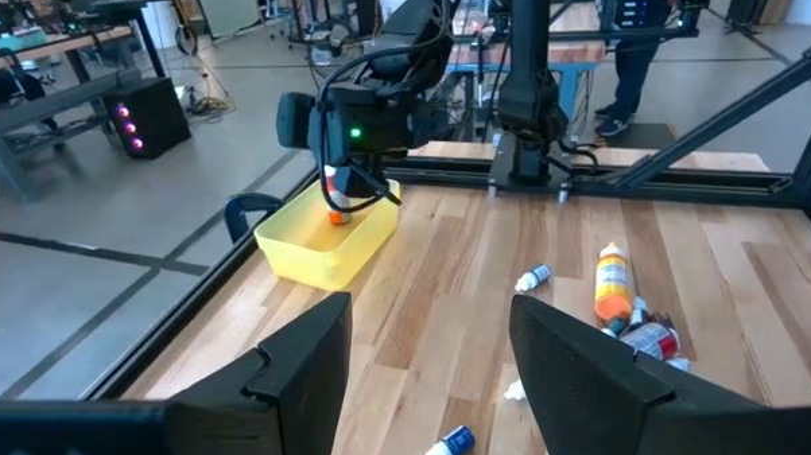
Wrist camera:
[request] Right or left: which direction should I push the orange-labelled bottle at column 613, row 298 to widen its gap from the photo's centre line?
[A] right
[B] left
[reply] A
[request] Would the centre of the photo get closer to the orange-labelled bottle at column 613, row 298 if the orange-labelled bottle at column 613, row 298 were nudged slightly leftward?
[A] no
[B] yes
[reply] B
